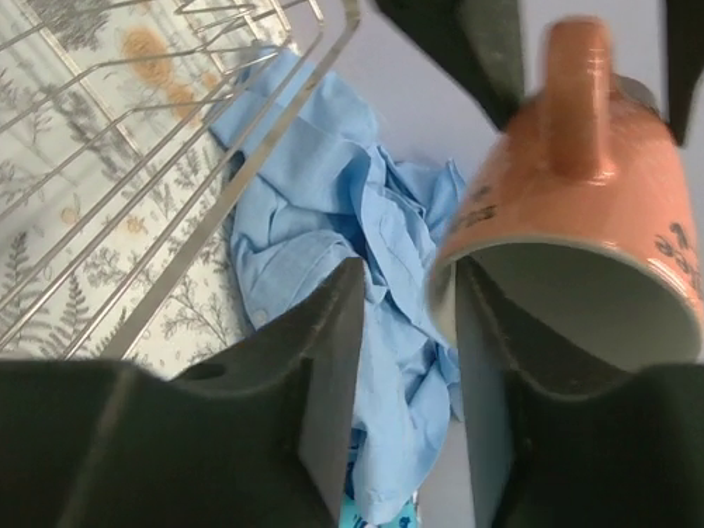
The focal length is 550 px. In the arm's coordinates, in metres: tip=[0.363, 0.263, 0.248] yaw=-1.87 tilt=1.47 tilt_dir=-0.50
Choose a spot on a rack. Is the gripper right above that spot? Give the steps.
Rack: pixel (86, 131)
Where the gripper would land: (408, 267)
Offset right in the image ≈ 0.028 m (as if seen from straight overhead; perspective puts the point's pixel left of the landing spot)
Offset up in the image ≈ 0.132 m
Image right, in the arm's axes = (cos(yaw), sin(yaw)) = (cos(-1.87), sin(-1.87)) = (-0.295, -0.956)
Image up, in the arm's axes = (-sin(yaw), cos(yaw)) = (0.956, -0.295)
Move = offset right * image right + offset up * image up = 0.028 * (-0.295, -0.956) + 0.132 * (0.956, -0.295) = (0.118, -0.066) m
Goal = tip + move = (0.363, 0.263) + (0.118, -0.066) = (0.481, 0.197) m
Length of the move = sqrt(0.118^2 + (-0.066)^2) = 0.135 m
Lined up (within 0.02 m)? 0.135 >= 0.02, so no
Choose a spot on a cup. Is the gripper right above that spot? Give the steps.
Cup: pixel (574, 218)
Where the gripper would land: (408, 267)
Offset right in the image ≈ -0.013 m (as if seen from straight overhead; perspective puts the point's pixel right of the landing spot)
Offset up in the image ≈ -0.001 m
Image right, in the arm's axes = (cos(yaw), sin(yaw)) = (cos(-1.87), sin(-1.87)) = (-0.295, -0.956)
Image up, in the arm's axes = (-sin(yaw), cos(yaw)) = (0.956, -0.295)
Move = offset right * image right + offset up * image up = -0.013 * (-0.295, -0.956) + (-0.001) * (0.956, -0.295) = (0.003, 0.013) m
Goal = tip + move = (0.363, 0.263) + (0.003, 0.013) = (0.366, 0.276) m
Length of the move = sqrt(0.003^2 + 0.013^2) = 0.013 m
Lined up (within 0.02 m)? 0.013 < 0.02, so yes
